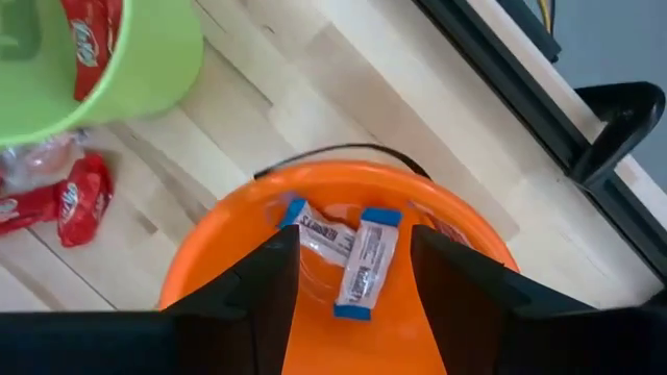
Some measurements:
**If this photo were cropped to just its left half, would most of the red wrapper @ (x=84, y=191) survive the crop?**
yes

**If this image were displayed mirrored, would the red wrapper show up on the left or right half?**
right

